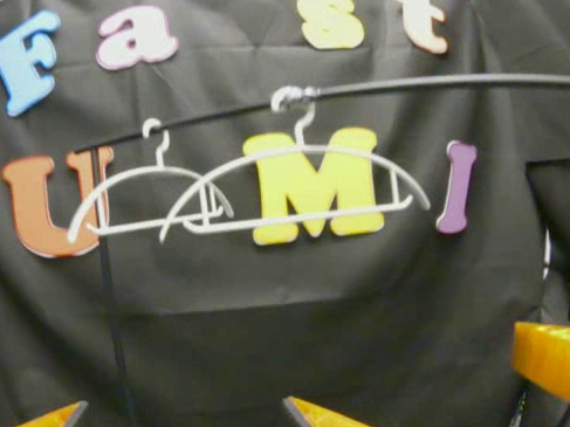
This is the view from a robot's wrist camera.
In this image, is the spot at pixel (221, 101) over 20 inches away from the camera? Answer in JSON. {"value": true}
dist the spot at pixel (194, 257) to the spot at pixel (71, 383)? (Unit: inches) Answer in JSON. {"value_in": 21}
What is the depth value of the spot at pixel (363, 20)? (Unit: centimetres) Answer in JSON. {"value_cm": 95}
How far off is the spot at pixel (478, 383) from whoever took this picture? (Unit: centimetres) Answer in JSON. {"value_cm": 98}
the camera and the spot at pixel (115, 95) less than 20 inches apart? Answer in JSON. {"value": false}
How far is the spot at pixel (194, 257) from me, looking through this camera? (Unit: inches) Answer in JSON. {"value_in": 33}
